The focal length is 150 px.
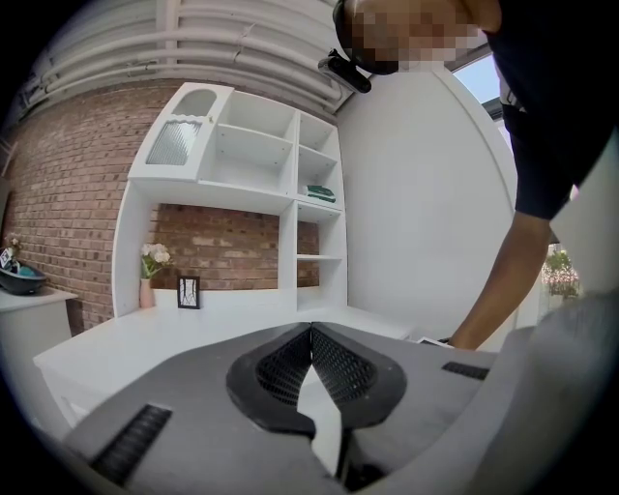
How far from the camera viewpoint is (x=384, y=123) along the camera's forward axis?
2.791 feet

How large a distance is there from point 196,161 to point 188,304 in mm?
622

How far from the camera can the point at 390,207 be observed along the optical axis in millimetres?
865

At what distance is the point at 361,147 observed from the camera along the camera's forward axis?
1069 millimetres

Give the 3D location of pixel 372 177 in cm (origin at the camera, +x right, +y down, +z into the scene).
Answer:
(46.6, -52.7, 98.3)

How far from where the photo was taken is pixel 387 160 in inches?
34.12

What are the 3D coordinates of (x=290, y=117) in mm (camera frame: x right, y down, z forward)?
(-132, -864, 772)

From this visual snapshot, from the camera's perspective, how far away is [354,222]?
1.14 metres

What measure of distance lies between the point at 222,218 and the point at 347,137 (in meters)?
1.34

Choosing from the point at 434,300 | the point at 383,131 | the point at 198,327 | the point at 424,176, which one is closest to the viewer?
the point at 198,327

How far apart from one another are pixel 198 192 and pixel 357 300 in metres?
1.20

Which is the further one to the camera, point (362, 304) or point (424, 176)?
point (362, 304)

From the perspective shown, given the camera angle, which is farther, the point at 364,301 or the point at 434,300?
the point at 364,301

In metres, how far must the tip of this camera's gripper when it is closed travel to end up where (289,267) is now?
0.56

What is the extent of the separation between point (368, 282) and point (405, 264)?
31.1cm

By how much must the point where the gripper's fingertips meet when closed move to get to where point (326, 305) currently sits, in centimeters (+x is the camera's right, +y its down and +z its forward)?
(7.8, 26.4, 64.5)

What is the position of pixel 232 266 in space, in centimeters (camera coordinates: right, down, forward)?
(-44.4, 10.8, 77.1)

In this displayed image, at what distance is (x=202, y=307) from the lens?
584 mm

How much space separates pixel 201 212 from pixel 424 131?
4.629 feet

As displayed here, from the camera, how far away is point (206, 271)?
0.70 metres

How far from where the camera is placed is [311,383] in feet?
0.67

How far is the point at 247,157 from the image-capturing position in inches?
29.54

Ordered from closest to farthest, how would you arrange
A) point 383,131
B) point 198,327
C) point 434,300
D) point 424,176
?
1. point 198,327
2. point 434,300
3. point 424,176
4. point 383,131

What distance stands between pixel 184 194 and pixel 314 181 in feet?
2.66

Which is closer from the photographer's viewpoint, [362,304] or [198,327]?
[198,327]

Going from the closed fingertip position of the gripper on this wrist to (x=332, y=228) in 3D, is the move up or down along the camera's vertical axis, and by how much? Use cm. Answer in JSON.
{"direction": "up", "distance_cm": 16.6}

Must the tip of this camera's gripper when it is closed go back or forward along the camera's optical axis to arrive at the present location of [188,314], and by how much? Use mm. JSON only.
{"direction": "forward", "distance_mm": 362}
